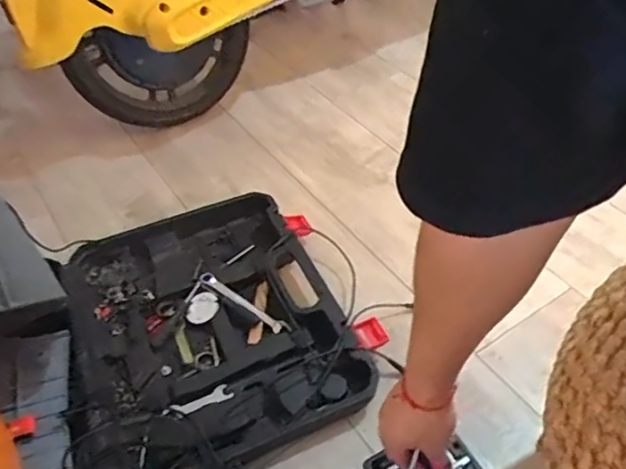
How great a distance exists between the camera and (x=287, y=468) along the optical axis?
0.689m

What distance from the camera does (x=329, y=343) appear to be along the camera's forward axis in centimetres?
76.5

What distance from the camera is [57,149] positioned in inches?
46.81

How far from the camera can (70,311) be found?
818mm

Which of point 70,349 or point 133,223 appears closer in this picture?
point 70,349

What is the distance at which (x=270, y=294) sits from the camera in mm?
853

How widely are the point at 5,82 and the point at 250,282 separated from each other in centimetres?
82.4

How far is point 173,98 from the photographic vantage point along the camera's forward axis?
3.804 feet

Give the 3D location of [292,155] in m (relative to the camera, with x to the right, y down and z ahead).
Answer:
(-0.040, -0.152, 1.118)

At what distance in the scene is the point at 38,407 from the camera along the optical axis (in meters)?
0.715

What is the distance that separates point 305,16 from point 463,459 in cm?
127.2

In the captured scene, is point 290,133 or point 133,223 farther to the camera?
point 290,133

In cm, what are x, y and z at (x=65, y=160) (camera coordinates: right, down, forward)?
(-48.4, -14.4, 113.7)

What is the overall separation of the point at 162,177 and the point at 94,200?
127mm

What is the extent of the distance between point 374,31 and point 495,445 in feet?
3.724

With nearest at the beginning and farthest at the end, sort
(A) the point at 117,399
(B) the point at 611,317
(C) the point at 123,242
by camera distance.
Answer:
1. (B) the point at 611,317
2. (A) the point at 117,399
3. (C) the point at 123,242

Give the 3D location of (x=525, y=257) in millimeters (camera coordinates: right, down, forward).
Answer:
(139, 15, 380)

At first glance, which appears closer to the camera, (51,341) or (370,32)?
(51,341)

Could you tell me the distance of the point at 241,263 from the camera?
89.1 cm

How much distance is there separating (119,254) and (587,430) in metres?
0.712

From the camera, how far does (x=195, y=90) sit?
1189 millimetres

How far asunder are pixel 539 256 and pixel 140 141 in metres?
0.942

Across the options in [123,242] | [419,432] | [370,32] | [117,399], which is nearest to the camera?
[419,432]
